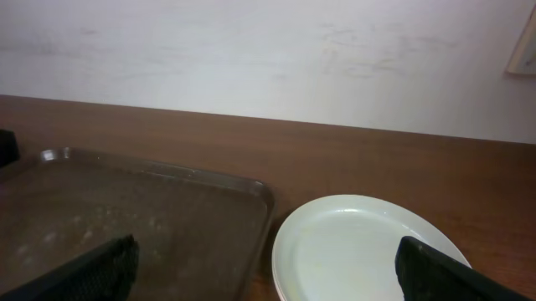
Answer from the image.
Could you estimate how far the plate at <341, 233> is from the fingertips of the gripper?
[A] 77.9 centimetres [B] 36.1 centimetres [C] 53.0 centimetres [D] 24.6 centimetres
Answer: [D] 24.6 centimetres
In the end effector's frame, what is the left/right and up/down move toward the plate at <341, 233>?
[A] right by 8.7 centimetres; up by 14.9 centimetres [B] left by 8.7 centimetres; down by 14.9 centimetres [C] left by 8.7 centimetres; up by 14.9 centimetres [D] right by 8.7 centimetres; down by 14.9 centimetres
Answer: [D] right by 8.7 centimetres; down by 14.9 centimetres
